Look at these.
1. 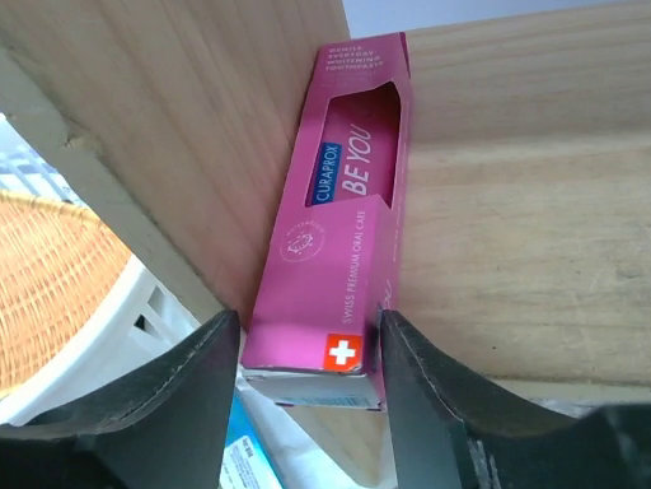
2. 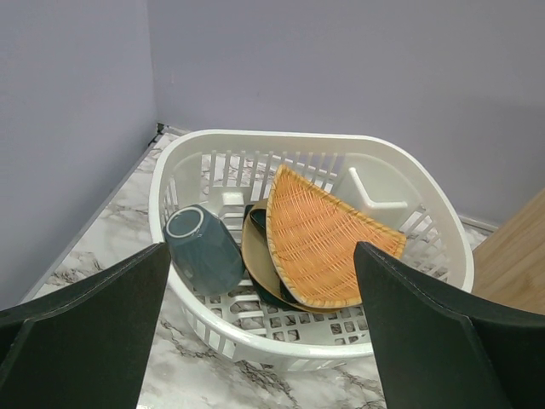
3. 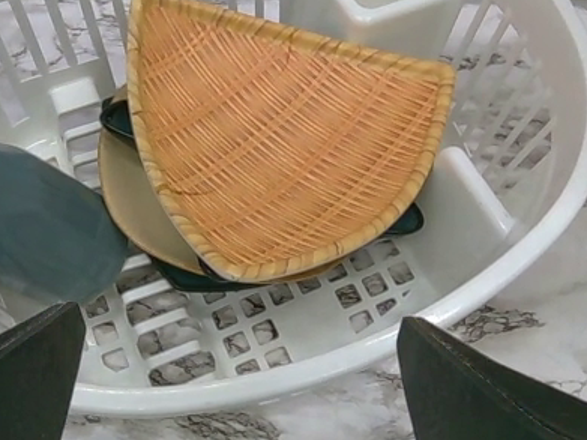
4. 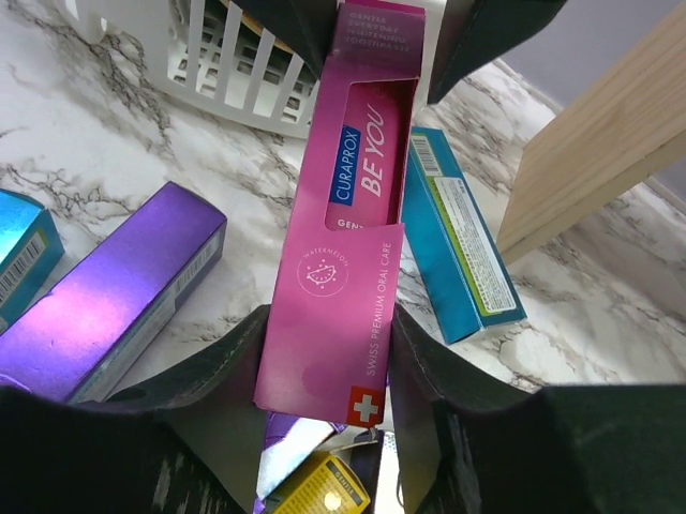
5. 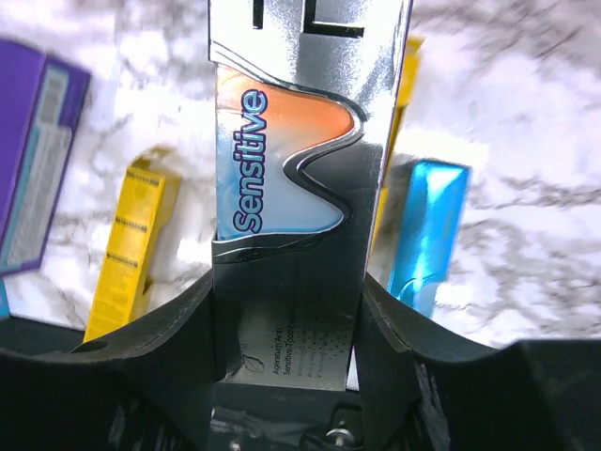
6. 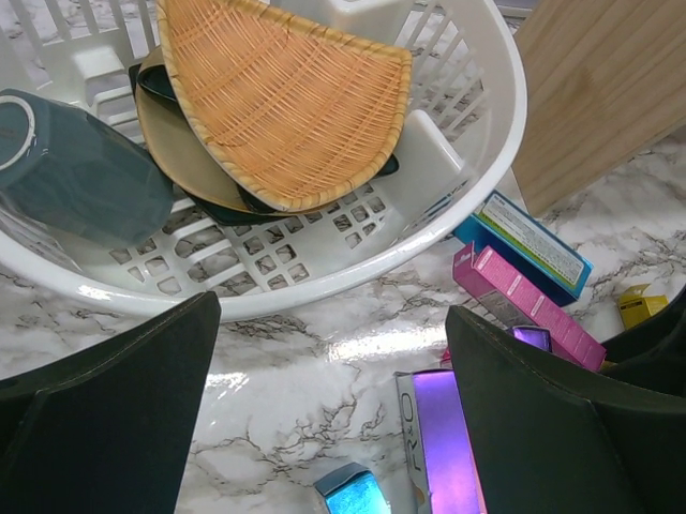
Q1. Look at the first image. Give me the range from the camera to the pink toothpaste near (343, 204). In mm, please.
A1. 164 mm

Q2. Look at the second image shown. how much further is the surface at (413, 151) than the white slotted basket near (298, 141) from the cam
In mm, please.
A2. 138 mm

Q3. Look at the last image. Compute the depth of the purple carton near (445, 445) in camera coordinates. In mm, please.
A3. 327 mm

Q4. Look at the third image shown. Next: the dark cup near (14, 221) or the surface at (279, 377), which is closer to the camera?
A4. the surface at (279, 377)

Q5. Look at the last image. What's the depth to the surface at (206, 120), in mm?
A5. 313 mm

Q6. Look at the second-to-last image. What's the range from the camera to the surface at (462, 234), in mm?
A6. 308 mm

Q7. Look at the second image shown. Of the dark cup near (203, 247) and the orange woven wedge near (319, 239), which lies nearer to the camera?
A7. the dark cup

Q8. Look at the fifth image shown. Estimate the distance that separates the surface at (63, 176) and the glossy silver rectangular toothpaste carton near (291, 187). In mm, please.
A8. 305 mm

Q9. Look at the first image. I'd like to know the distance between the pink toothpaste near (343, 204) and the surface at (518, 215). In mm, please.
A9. 70 mm

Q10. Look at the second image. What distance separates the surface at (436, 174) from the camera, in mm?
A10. 678 mm

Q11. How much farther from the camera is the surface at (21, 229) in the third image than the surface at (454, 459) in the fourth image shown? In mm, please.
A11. 255 mm

